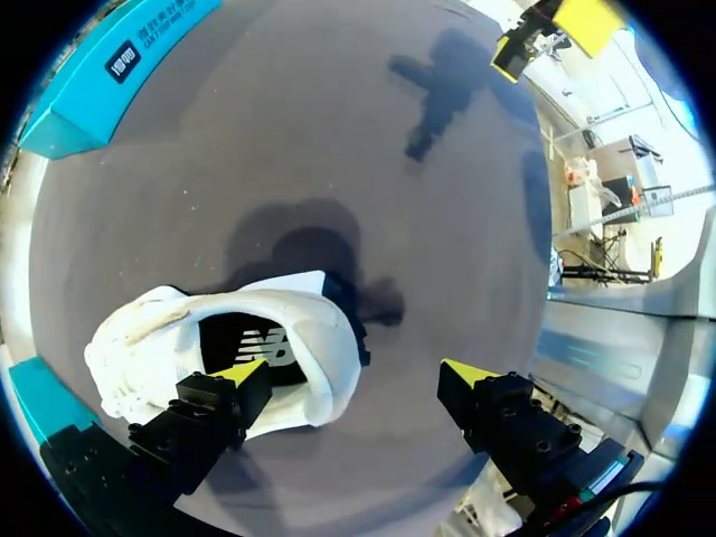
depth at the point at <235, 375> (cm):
8.3
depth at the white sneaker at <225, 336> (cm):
15.8
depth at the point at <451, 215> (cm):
22.4
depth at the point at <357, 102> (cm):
20.3
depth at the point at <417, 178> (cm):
21.6
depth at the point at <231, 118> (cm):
18.0
